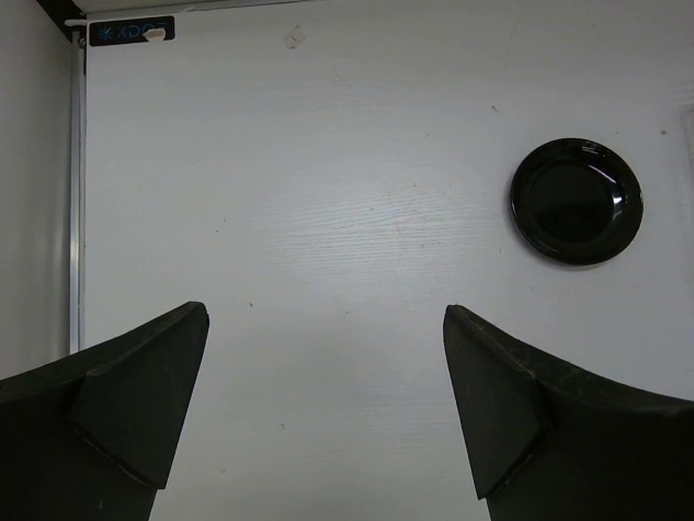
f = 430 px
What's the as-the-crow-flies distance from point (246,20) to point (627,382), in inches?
About 24.8 inches, straight-line.
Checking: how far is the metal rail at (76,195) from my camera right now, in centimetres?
52.4 centimetres, roughly.
